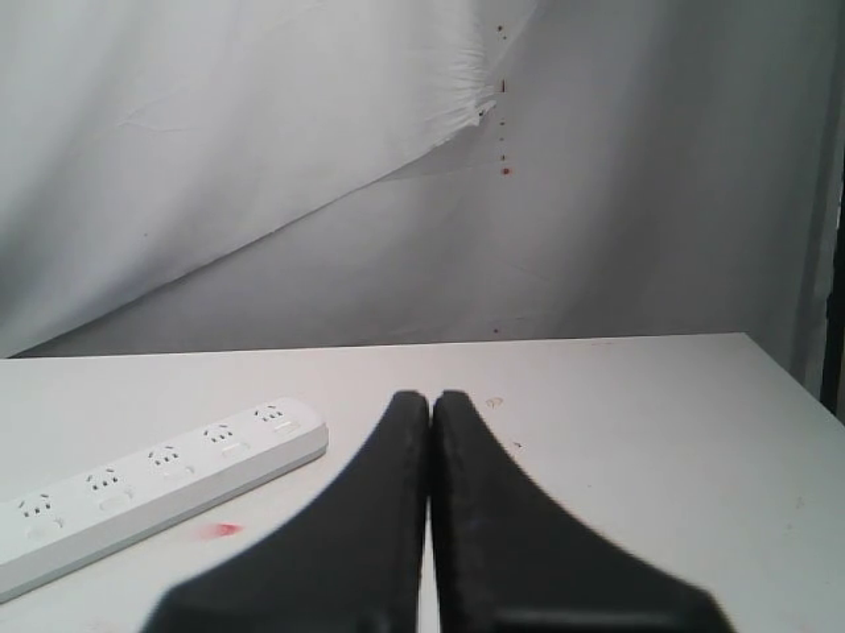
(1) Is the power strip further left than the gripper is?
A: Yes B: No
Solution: A
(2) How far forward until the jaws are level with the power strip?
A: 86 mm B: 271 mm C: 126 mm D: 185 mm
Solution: B
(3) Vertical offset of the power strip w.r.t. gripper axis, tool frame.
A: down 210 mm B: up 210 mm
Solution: A
